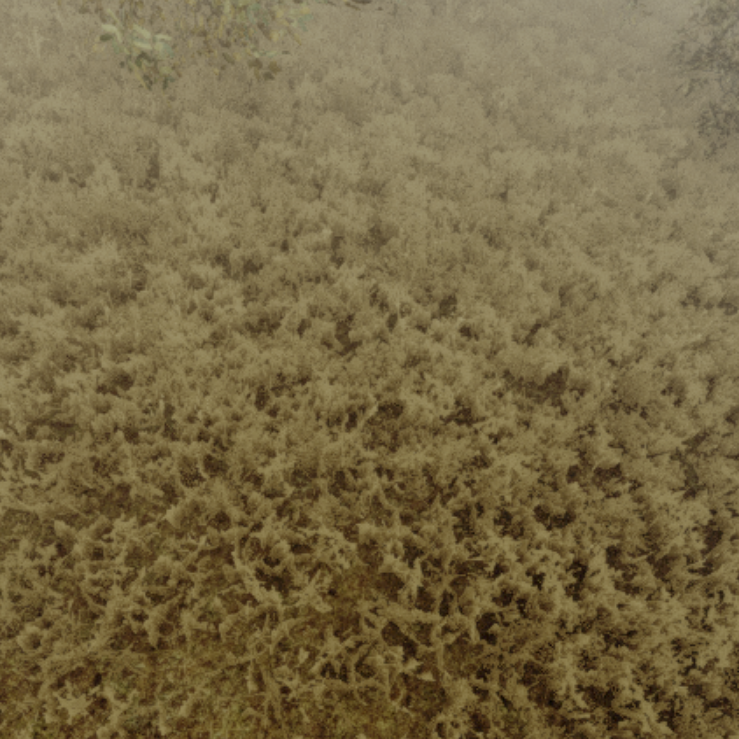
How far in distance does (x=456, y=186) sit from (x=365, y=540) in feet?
20.4

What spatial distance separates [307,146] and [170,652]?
7.69 metres

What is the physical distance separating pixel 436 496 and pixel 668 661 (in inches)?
115

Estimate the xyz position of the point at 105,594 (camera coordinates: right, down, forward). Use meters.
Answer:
(-2.31, 2.00, 4.91)

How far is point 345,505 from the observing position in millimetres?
6126

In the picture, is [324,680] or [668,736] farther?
[668,736]

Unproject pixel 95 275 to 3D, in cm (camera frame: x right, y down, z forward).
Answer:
(-318, -104, 700)

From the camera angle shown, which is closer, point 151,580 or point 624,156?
point 151,580

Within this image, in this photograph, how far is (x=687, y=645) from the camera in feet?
18.4

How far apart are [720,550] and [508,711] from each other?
131 inches

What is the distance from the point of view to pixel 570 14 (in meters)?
13.3

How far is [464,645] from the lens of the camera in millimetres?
5408

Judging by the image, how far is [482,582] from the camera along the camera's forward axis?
5.47 m

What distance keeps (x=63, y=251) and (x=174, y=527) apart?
3850 mm

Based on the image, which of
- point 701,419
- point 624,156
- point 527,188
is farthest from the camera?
point 624,156

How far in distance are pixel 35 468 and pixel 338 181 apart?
18.6ft

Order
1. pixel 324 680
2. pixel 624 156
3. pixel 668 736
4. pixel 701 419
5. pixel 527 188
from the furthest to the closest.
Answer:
pixel 624 156 → pixel 527 188 → pixel 701 419 → pixel 668 736 → pixel 324 680

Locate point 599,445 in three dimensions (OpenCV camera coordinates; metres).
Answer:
(2.91, 0.97, 6.78)

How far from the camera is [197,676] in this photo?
4.92m

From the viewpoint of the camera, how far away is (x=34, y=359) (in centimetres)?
623

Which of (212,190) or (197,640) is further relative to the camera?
(212,190)

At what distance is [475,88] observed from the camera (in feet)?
36.2

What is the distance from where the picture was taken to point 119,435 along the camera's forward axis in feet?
19.2
